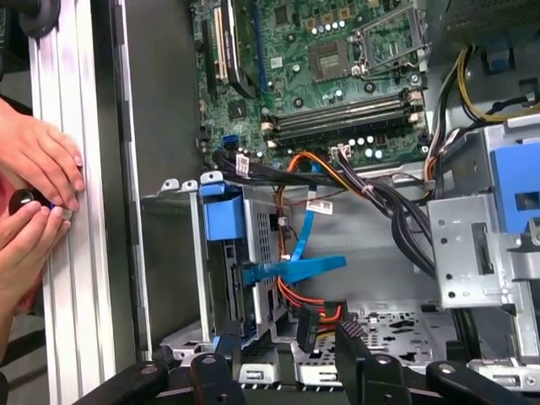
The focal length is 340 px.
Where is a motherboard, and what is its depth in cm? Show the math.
Position in the image: (319, 76)
Endpoints: (198, 85), (422, 80)
Span in pixels = sqrt((422 - 198)^2 + (85 - 80)^2) = 224 px
Physical span: about 25.0 cm
Depth = focal length * physical span / span in pixels = 340 * 25.0 / 224 = 37.9 cm
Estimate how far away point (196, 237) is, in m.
0.244
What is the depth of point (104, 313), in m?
0.456
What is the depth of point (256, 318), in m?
0.235
